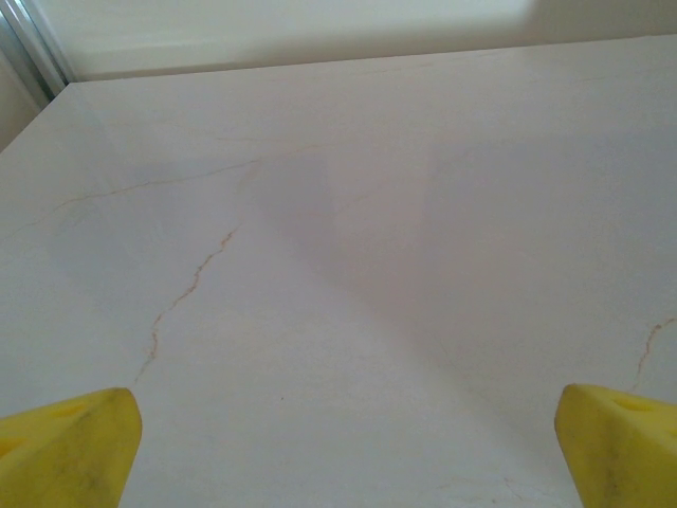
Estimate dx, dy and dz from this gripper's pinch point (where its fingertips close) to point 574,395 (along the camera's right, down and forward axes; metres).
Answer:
(0.048, -0.005, -0.007)

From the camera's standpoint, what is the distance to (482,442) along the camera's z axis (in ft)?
0.50

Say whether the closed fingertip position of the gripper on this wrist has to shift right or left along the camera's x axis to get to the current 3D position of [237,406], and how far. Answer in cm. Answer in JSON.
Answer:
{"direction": "left", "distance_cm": 4.3}

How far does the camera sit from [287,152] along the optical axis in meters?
0.29

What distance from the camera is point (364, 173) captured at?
0.27 metres

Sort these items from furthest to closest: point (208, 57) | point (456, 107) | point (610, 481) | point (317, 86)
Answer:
point (208, 57), point (317, 86), point (456, 107), point (610, 481)

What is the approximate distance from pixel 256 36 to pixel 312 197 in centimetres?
24.2

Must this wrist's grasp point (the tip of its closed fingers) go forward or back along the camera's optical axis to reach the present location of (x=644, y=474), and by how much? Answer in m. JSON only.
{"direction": "back", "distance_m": 0.026}

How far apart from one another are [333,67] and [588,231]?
26.6 centimetres

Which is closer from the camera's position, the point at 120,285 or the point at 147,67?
the point at 120,285

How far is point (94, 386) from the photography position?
7.10 inches

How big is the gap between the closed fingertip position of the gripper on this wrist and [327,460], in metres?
0.07

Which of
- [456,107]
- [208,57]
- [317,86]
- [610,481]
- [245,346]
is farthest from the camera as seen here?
[208,57]

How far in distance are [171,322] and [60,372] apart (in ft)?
0.17

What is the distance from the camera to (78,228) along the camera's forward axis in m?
0.26

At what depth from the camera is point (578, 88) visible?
31.9 cm

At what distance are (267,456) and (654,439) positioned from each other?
0.415ft

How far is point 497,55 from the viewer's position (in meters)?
0.37

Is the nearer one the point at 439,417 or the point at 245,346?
the point at 439,417

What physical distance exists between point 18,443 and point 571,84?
1.260ft

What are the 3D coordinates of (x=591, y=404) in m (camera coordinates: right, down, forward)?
(0.050, 0.030, 0.081)

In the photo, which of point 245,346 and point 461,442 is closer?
point 461,442

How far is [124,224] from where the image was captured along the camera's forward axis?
25.4cm

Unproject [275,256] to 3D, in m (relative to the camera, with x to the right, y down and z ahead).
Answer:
(-0.034, 0.002, 0.224)

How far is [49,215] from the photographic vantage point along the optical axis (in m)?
0.27

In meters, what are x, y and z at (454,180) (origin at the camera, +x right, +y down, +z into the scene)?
(0.071, -0.045, 0.255)

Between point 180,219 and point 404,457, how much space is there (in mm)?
184
